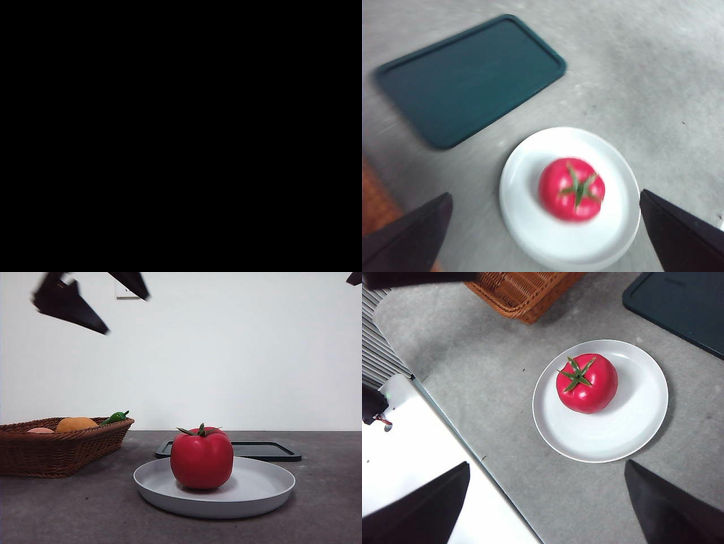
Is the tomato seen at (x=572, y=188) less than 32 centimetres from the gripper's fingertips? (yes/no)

yes

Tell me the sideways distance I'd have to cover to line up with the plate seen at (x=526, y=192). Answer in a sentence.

The left/right displacement of the plate seen at (x=526, y=192) relative to the tool tip is 2.8 centimetres left.

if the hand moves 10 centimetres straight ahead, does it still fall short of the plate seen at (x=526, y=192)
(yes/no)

yes

